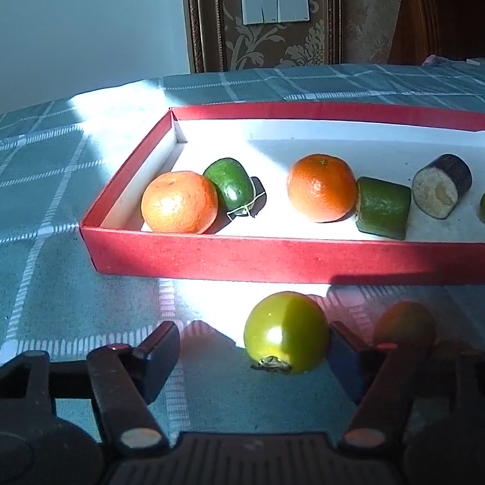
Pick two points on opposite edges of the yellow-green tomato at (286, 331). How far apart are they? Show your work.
Physical size ≈ 3.2 cm
Edge pixels: (280, 371), (294, 292)
Size in the image = √((294 − 280)² + (371 − 292)²) = 80 px
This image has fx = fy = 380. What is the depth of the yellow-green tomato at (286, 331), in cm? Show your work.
Distance = focal length × physical size / size in the image = 380 × 3.2 / 80 = 15.2 cm
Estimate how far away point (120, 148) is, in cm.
35.5
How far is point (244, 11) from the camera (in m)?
0.736
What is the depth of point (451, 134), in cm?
31.8
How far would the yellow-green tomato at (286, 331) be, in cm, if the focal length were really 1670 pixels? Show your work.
Distance = focal length × physical size / size in the image = 1670 × 3.2 / 80 = 66.8 cm
